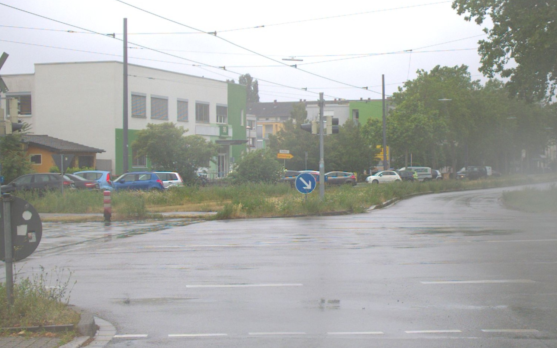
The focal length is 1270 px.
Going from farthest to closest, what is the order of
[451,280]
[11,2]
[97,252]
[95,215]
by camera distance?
[95,215] → [97,252] → [451,280] → [11,2]

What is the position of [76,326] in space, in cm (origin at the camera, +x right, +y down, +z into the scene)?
(-173, 130, 1094)

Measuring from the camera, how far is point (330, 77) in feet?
118

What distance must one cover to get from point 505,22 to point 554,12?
2.01 metres

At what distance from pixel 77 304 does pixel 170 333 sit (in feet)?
4.46

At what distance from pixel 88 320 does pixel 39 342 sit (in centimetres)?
79

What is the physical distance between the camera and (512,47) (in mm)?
57112

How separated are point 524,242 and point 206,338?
1275cm

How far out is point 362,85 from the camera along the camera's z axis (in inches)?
1415

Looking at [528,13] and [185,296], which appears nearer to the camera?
[185,296]

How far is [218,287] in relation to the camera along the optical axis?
15308mm

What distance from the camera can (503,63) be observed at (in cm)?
5541

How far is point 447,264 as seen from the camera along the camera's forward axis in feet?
60.9

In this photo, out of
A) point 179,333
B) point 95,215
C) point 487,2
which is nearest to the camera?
point 179,333

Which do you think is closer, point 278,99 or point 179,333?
point 179,333

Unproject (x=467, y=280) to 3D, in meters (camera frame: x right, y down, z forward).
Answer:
(2.42, 1.36, 16.30)

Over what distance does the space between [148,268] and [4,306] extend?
6910 millimetres

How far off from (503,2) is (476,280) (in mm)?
35667

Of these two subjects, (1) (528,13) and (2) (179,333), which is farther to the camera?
(1) (528,13)

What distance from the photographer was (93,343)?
10626 mm

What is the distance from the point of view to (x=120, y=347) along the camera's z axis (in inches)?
414

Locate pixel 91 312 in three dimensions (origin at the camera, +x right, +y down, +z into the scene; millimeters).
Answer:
(-1695, 1250, 11583)

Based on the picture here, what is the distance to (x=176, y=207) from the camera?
42.8 metres
